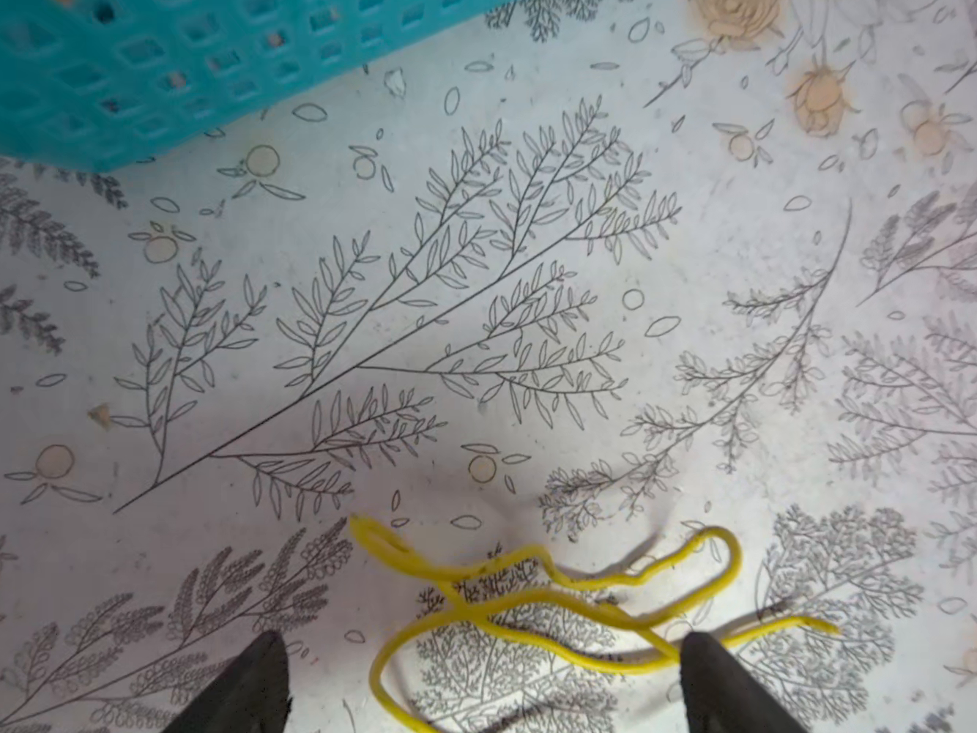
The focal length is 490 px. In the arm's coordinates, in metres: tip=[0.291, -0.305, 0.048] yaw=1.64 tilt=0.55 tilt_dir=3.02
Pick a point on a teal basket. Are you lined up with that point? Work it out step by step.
Teal basket: pixel (217, 13)
Going straight down, the gripper lands at: (466, 592)
Error right in the picture ≈ -0.047 m
Error up in the picture ≈ 0.108 m
Picture right, in the arm's axes = (cos(yaw), sin(yaw)) = (cos(1.64), sin(1.64)) = (-0.069, 0.998)
Picture up, in the arm's axes = (-sin(yaw), cos(yaw)) = (-0.998, -0.069)
Move = error right × picture right + error up × picture up = -0.047 × (-0.069, 0.998) + 0.108 × (-0.998, -0.069) = (-0.105, -0.054) m
New position = tip + move = (0.291, -0.305) + (-0.105, -0.054) = (0.186, -0.359) m
Length of the move = √((-0.105)² + (-0.054)²) = 0.118 m
Lined up (within 0.02 m)? 0.118 ≥ 0.02, so no
